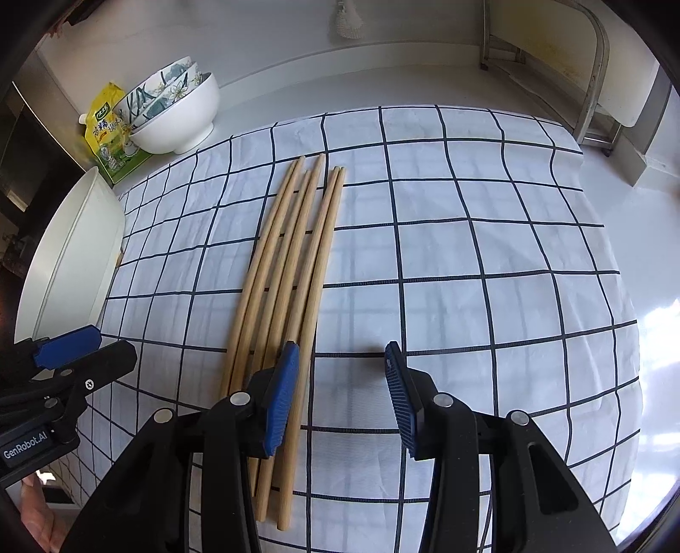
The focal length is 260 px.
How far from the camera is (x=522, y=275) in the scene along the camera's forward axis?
0.125 metres

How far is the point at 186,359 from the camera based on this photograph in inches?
5.79

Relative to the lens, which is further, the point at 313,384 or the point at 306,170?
the point at 306,170

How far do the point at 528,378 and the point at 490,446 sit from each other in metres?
0.065

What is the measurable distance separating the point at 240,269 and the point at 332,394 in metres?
0.100

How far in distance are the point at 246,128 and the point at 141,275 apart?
0.672 ft

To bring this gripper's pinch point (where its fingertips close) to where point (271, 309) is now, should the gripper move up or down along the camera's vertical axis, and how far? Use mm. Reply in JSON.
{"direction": "up", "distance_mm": 25}

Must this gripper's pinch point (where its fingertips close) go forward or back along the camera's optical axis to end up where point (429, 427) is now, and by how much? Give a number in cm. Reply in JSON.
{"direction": "back", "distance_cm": 6.0}

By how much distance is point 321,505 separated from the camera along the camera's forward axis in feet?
0.329

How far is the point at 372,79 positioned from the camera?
0.255 meters

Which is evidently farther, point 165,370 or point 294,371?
point 165,370

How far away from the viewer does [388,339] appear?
130 mm

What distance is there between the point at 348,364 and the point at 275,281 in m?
0.064

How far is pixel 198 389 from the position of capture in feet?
0.452

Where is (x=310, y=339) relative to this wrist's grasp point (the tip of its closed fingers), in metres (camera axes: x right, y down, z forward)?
(-0.017, -0.011, 0.005)

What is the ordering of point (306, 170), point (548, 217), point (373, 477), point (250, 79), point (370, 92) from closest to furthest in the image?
point (373, 477) < point (548, 217) < point (306, 170) < point (370, 92) < point (250, 79)

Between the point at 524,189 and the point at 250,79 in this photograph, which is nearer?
the point at 524,189

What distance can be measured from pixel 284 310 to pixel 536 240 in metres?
0.162

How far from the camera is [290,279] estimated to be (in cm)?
14.9

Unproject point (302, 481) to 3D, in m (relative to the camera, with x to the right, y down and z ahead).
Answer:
(-0.020, 0.098, 0.107)

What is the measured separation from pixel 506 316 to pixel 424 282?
5.0 centimetres

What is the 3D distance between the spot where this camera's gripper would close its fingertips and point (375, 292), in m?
0.041

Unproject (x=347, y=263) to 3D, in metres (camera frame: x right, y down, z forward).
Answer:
(0.003, -0.016, 0.152)

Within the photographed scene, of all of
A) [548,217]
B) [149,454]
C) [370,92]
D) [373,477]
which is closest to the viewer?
[149,454]

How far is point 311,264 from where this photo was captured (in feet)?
0.493

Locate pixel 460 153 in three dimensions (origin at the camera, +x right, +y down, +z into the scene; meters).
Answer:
(0.091, -0.104, 0.166)

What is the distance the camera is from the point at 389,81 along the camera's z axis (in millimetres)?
247
